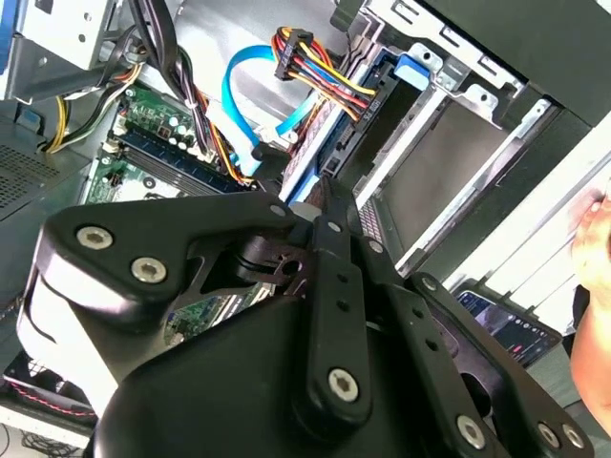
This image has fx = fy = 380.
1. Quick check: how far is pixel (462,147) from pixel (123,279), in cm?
~24.8 cm
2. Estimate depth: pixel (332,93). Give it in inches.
~7.3 in
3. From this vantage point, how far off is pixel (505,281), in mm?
~432 mm
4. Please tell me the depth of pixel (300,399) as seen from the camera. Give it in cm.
~6.2 cm
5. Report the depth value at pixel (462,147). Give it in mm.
~259 mm
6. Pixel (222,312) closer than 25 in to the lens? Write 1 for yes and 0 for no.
1
